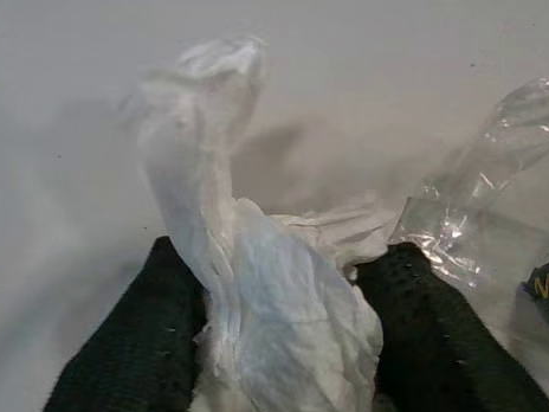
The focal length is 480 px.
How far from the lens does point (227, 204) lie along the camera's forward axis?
7.8 centimetres

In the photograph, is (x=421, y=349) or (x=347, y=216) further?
(x=347, y=216)

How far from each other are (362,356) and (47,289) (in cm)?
6.8

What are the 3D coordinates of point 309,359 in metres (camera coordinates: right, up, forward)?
(0.005, -0.021, 0.066)

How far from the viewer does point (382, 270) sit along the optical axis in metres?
0.079

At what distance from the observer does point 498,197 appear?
0.109 metres

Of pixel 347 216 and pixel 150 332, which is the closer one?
pixel 150 332

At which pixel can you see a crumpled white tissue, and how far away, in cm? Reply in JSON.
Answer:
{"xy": [263, 321], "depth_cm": 7.0}

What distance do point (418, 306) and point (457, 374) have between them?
1.2 cm

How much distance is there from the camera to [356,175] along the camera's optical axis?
0.382 ft

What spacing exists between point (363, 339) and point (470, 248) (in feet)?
0.164

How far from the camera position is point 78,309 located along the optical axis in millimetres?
99

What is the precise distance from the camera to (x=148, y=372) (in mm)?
59

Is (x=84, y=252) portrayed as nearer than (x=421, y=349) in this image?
No

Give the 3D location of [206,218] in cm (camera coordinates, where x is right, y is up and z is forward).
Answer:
(-1.1, -0.2, 7.5)

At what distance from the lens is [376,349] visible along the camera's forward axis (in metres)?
0.072

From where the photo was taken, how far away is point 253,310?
0.234ft

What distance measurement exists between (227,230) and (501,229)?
2.58 inches
